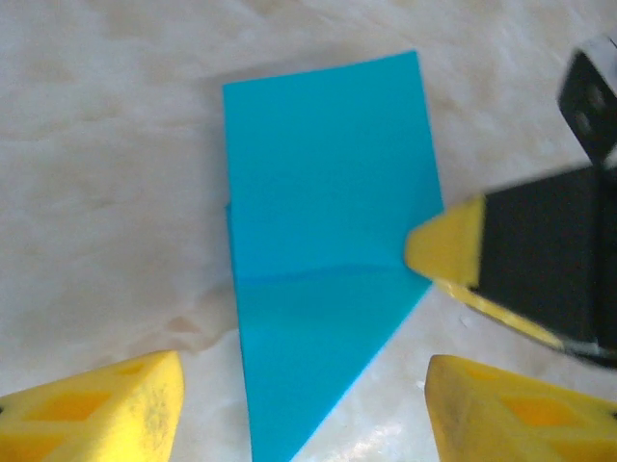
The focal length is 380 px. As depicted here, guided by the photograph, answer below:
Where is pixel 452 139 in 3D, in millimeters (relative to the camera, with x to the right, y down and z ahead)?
(107, -68, 268)

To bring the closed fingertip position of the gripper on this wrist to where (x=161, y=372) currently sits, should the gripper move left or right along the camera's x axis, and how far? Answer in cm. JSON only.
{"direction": "left", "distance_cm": 3.1}

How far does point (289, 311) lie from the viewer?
170mm

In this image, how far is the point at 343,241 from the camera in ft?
0.56

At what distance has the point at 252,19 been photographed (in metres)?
0.23

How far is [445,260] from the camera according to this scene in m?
0.14

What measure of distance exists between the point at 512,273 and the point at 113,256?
0.550 ft

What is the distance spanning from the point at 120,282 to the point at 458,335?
7.78 inches

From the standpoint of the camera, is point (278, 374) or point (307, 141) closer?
point (278, 374)

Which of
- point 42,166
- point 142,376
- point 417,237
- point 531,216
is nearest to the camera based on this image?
point 142,376

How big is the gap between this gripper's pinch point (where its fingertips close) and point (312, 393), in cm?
7.0

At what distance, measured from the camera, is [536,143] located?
0.30m

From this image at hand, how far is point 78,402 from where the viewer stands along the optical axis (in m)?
0.07

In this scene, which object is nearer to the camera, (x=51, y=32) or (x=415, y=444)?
(x=51, y=32)

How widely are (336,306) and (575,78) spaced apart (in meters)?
0.14

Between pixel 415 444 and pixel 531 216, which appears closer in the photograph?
pixel 531 216

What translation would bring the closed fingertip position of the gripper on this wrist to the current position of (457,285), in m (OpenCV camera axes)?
(0.052, -0.017, 0.035)

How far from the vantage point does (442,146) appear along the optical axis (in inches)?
10.38

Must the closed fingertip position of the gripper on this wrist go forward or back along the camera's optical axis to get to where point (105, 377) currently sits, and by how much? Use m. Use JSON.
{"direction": "back", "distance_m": 0.018}

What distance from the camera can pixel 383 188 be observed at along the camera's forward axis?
17.2 cm

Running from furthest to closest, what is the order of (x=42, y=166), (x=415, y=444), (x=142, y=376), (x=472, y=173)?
(x=472, y=173), (x=415, y=444), (x=42, y=166), (x=142, y=376)

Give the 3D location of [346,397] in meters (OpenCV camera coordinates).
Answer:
(0.024, 0.089, 0.205)

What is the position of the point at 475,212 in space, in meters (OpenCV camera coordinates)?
(0.060, -0.008, 0.130)

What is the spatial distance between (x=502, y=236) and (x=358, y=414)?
132mm

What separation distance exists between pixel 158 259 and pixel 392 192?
0.383 feet

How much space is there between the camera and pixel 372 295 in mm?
165

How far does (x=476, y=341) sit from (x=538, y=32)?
27.7 centimetres
